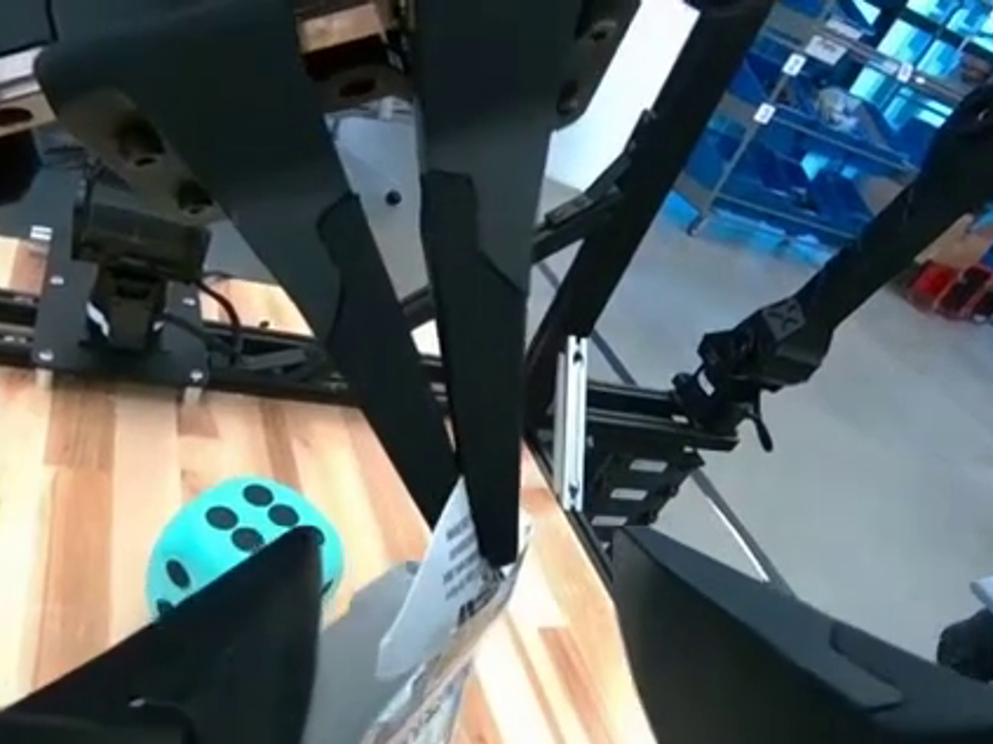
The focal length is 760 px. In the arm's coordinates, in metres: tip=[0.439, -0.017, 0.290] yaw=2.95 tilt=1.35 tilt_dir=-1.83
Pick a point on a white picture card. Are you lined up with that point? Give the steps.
White picture card: at (442, 618)
Spot straight below the gripper: (481, 562)
Gap right in the picture ≈ -0.005 m
Gap up in the picture ≈ -0.011 m
Picture right, in the arm's axes = (cos(yaw), sin(yaw)) = (cos(2.95), sin(2.95)) = (-0.982, 0.190)
Picture up, in the arm's axes = (-sin(yaw), cos(yaw)) = (-0.190, -0.982)
Move = gap right * picture right + gap up * picture up = -0.005 * (-0.982, 0.190) + (-0.011) * (-0.190, -0.982) = (0.007, 0.010) m
New position = tip + move = (0.439, -0.017) + (0.007, 0.010) = (0.446, -0.007) m
Distance to move = sqrt(0.007^2 + 0.010^2) = 0.012 m
Lined up (within 0.02 m)? 0.012 < 0.02, so yes
